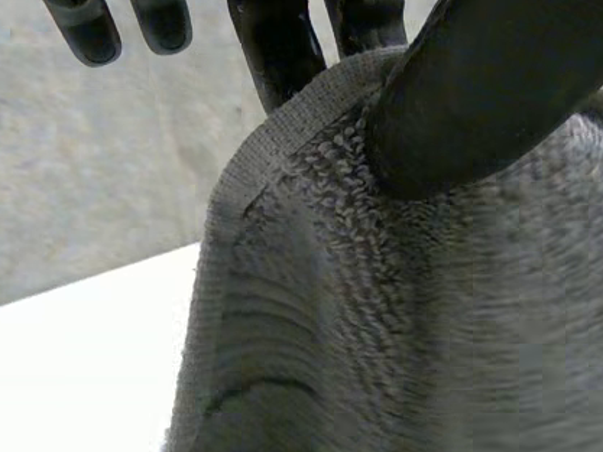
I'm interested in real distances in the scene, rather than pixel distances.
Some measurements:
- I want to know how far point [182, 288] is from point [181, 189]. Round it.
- Approximately 0.16 metres.
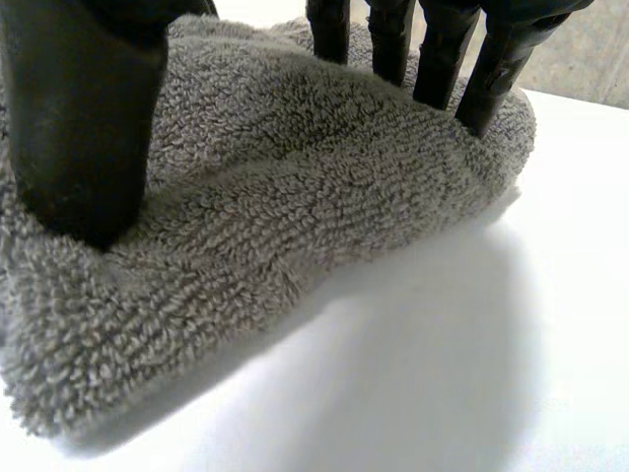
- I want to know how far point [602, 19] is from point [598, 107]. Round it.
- Approximately 0.12 metres.
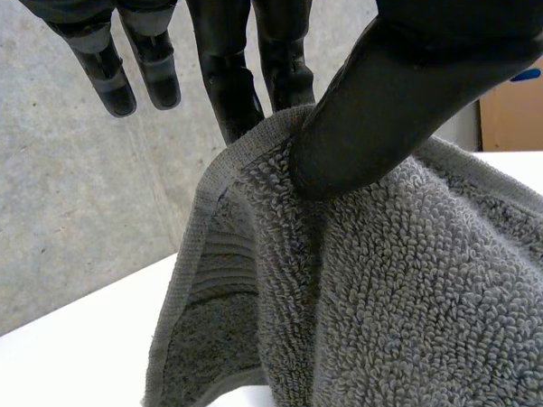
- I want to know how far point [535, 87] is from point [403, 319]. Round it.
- Approximately 1.43 metres.
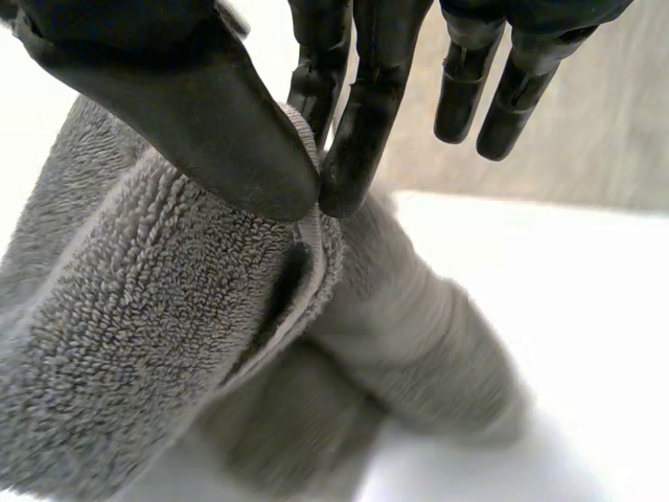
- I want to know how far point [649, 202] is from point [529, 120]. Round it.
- Approximately 0.21 metres.
